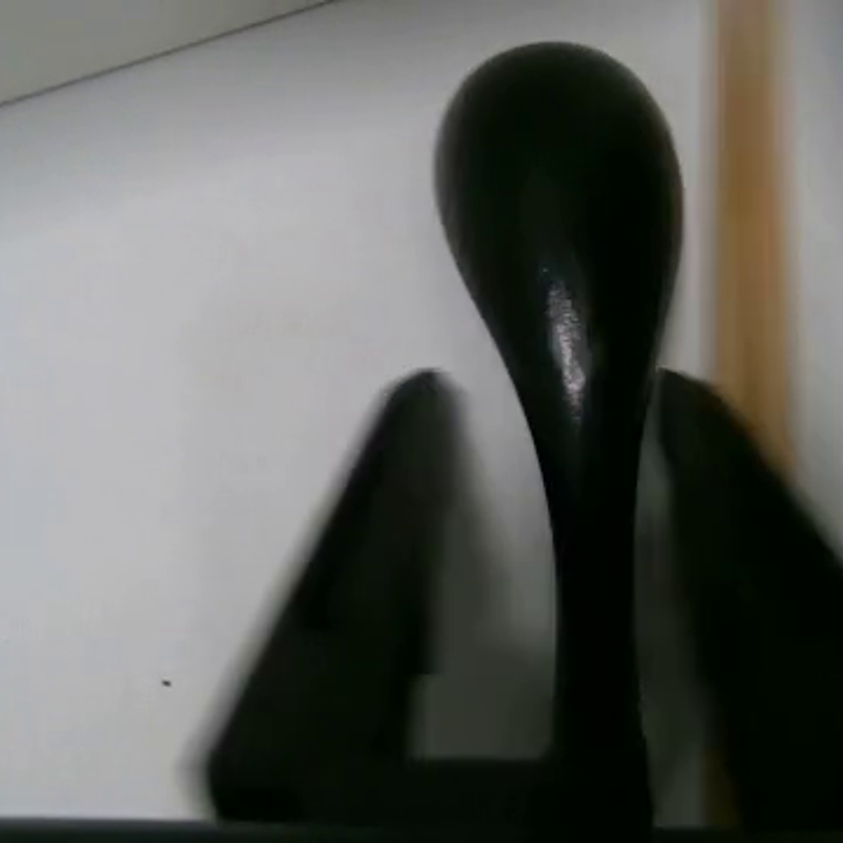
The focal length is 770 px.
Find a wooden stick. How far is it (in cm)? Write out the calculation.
Location: (750, 211)
Opposite edges: (717, 236), (783, 236)
Size in the image = 783 - 717 = 66 px
Actual size: about 1.1 cm
Distance from the camera = focal length * actual size / size in the image = 770 * 1.1 / 66 = 12.8 cm
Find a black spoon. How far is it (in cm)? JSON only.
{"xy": [563, 211], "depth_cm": 11.3}
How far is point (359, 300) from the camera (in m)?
0.129
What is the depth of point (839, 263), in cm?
13.1
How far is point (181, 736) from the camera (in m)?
0.121
